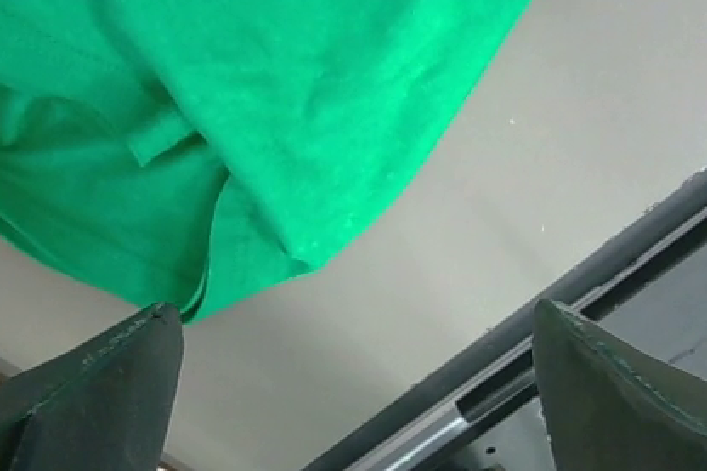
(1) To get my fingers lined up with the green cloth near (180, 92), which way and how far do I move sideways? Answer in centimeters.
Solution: left by 6.2 cm
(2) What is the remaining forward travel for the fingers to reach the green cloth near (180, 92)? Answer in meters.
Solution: 0.109 m
